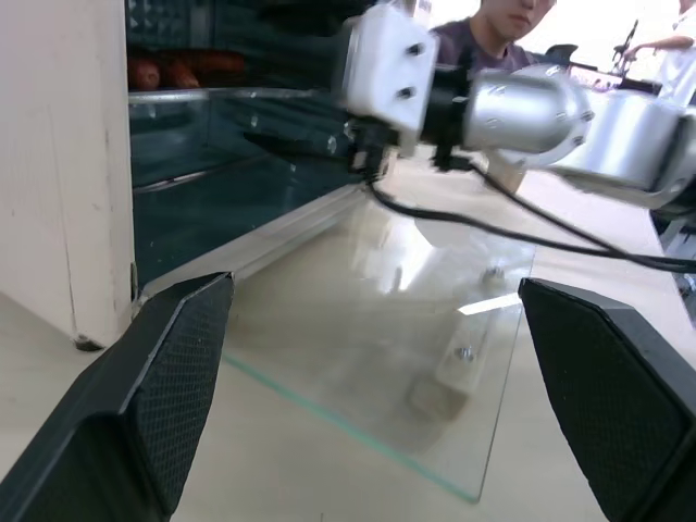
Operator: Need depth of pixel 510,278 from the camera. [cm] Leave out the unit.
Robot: 36.1
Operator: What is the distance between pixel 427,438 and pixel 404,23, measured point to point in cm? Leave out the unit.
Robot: 19.2
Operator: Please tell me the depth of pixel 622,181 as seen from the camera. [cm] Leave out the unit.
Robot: 24.4
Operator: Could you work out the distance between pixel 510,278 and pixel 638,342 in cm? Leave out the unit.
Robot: 30.8
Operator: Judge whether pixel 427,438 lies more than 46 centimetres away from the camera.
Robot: No
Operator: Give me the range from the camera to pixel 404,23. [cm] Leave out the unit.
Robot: 18.2
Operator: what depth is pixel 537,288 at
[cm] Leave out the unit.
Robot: 9.5
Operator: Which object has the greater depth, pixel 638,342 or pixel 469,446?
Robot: pixel 469,446
